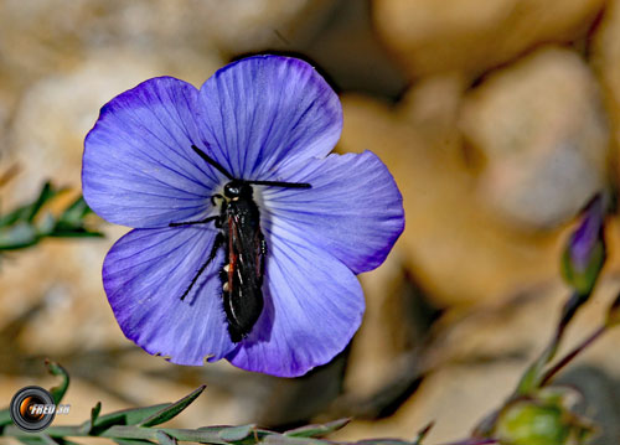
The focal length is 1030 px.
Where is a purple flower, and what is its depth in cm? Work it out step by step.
Location: (290, 220)
Edges: (144, 83), (335, 353)
Span in pixels = √((335 − 144)² + (353 − 83)²) = 331 px
Real span ≈ 2.9 cm
Distance from the camera = focal length × real span ÷ span in pixels = 1030 × 2.9 ÷ 331 = 9.0 cm
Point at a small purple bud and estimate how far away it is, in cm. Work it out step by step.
Location: (587, 248)
Edges: (577, 290), (598, 193)
Span in pixels = √((598 − 577)² + (290 − 193)²) = 99 px
Real span ≈ 1.1 cm
Distance from the camera = focal length × real span ÷ span in pixels = 1030 × 1.1 ÷ 99 = 11.4 cm
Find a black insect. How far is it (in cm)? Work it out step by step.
Location: (237, 249)
Edges: (234, 177), (239, 339)
Span in pixels = √((239 − 234)² + (339 − 177)²) = 162 px
Real span ≈ 1.4 cm
Distance from the camera = focal length × real span ÷ span in pixels = 1030 × 1.4 ÷ 162 = 8.9 cm
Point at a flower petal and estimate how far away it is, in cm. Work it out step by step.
Location: (148, 158)
Edges: (140, 227), (156, 78)
Span in pixels = √((156 − 140)² + (227 − 78)²) = 150 px
Real span ≈ 1.3 cm
Distance from the camera = focal length × real span ÷ span in pixels = 1030 × 1.3 ÷ 150 = 8.9 cm
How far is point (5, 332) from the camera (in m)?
0.13
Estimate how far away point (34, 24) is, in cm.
13.5
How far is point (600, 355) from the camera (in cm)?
15.4
